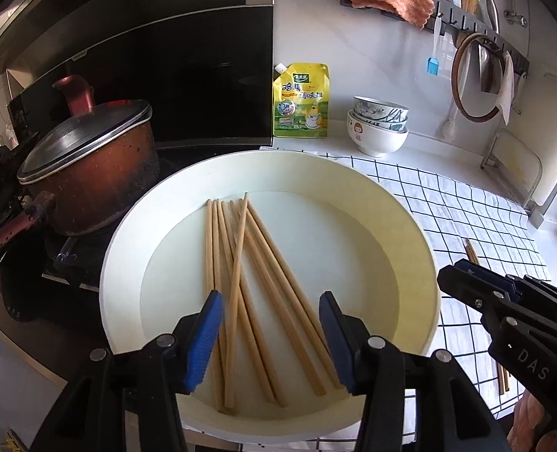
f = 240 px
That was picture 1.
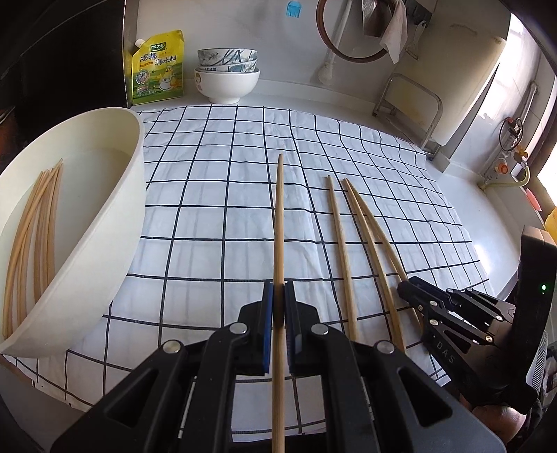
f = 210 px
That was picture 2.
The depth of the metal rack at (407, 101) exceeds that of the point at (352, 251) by 19.4 cm.
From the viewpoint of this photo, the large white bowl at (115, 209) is 9.4 cm away.
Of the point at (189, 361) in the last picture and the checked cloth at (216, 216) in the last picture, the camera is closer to the point at (189, 361) in the last picture.
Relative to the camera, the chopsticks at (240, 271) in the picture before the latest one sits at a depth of 21.8 cm.
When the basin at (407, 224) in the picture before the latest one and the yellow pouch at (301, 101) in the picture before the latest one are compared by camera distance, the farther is the yellow pouch.
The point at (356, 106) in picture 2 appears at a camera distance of 50.2 cm.
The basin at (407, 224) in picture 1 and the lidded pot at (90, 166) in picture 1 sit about 30.9 cm from each other.
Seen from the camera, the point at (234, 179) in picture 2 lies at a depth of 22.9 cm.
